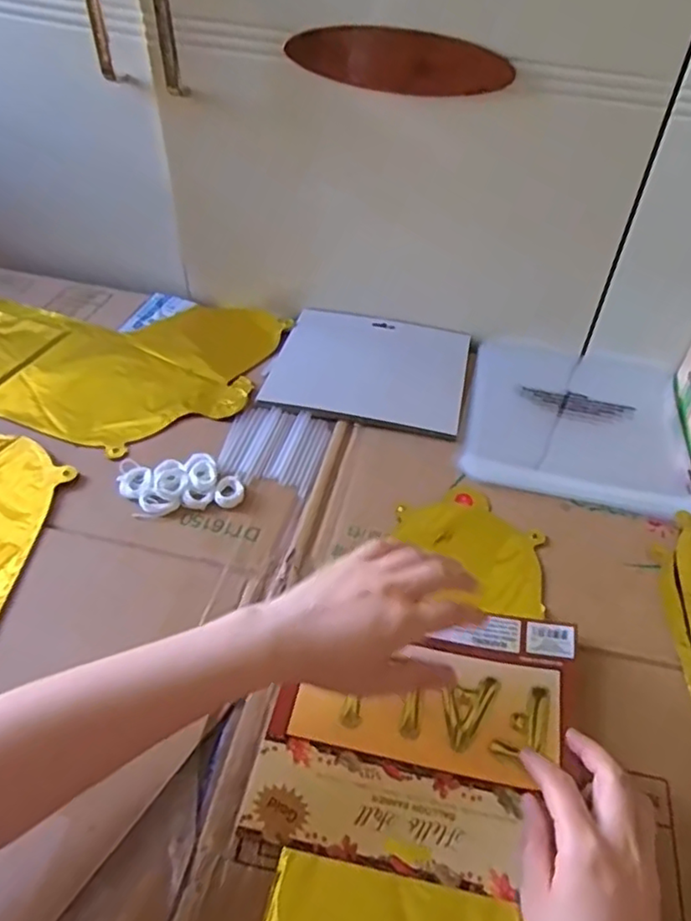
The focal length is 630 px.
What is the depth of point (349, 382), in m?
0.639
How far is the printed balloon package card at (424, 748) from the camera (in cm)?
40.0
